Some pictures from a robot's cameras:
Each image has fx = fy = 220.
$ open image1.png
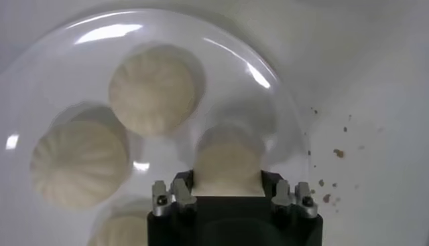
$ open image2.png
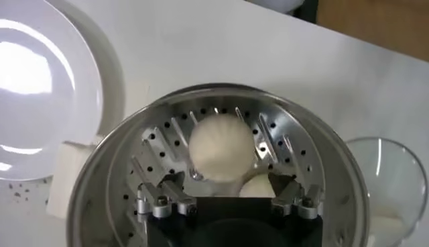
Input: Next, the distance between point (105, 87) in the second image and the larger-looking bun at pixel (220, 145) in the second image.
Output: 27.3 cm.
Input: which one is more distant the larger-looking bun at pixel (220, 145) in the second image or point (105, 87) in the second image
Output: Point (105, 87) in the second image.
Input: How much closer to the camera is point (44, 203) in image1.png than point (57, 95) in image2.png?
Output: 16.2 cm.
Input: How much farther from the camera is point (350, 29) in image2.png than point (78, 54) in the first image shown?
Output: 88.6 cm.
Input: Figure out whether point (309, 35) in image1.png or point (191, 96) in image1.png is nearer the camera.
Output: Point (191, 96) in image1.png.
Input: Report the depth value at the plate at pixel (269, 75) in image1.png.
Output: 23.0 cm.
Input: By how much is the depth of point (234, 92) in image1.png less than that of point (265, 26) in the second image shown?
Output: 15.2 cm.
